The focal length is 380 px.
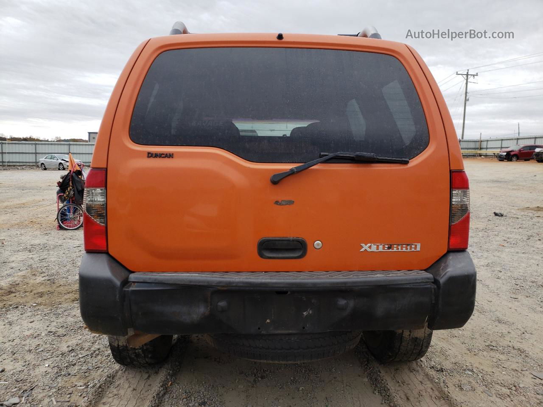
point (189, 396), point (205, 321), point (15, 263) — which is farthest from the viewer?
point (15, 263)

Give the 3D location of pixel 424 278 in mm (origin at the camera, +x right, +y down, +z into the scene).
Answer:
(756, 373, 1888)

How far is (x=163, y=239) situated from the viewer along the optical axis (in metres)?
1.88

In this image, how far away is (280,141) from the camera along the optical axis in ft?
6.41

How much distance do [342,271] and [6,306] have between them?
3.61 metres

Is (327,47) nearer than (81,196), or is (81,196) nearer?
(327,47)

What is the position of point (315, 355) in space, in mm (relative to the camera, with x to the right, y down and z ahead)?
(235, 814, 2039)

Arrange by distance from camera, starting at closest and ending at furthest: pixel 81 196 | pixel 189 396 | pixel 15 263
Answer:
pixel 189 396
pixel 15 263
pixel 81 196

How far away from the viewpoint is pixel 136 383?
2.49 m

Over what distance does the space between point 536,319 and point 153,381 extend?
3437 mm

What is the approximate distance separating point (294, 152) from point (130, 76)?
954mm

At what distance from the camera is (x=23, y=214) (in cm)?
976

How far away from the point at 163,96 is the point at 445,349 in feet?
9.23

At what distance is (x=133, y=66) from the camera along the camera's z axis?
203 cm

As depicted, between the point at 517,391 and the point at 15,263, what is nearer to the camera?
the point at 517,391

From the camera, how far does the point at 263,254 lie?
190 centimetres

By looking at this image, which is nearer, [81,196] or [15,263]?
[15,263]

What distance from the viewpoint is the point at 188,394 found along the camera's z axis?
2.37 m

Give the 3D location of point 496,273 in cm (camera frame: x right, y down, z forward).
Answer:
(290, 90, 490)

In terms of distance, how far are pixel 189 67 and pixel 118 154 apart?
0.60 metres

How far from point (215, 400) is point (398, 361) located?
128 cm

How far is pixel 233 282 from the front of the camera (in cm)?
179

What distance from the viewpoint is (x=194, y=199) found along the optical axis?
187 centimetres
